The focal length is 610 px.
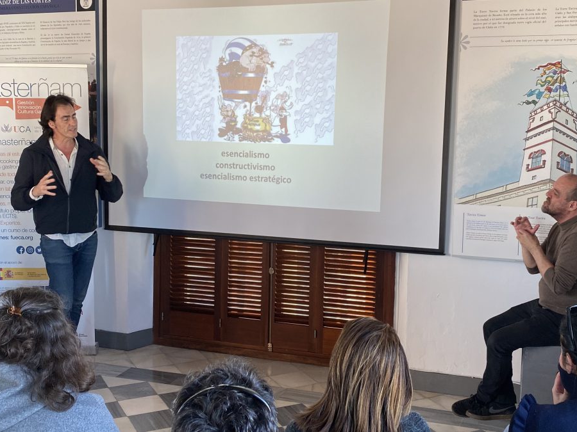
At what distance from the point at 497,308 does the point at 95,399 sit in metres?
2.52

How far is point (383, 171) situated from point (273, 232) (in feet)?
2.62

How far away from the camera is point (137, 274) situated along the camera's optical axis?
4.32 metres

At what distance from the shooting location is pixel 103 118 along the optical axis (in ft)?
13.5

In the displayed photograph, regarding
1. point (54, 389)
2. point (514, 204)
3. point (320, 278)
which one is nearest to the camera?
point (54, 389)

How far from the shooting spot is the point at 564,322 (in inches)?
69.5

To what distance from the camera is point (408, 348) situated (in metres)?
3.66

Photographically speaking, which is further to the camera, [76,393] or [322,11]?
[322,11]

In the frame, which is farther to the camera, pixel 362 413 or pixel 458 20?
pixel 458 20

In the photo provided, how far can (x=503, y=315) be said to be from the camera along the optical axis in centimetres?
326

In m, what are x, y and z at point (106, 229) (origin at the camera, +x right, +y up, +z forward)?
(-1.25, -0.09, 4.23)

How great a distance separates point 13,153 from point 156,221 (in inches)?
41.1

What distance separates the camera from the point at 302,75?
3.70 meters

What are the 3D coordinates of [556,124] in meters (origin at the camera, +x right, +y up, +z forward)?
(1.41, 0.48, 3.23)

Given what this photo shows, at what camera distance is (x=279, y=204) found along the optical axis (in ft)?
12.6

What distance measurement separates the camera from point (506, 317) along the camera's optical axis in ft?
10.6

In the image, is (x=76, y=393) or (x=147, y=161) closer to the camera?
(x=76, y=393)

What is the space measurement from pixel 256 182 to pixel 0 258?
6.09ft

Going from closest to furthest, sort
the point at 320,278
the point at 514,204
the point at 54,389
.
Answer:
the point at 54,389 → the point at 514,204 → the point at 320,278

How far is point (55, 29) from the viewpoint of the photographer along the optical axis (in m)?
4.15

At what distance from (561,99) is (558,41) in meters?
0.30

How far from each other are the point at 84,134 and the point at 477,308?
2.68 meters

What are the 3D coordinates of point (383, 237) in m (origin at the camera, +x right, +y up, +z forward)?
(0.56, -0.13, 3.64)
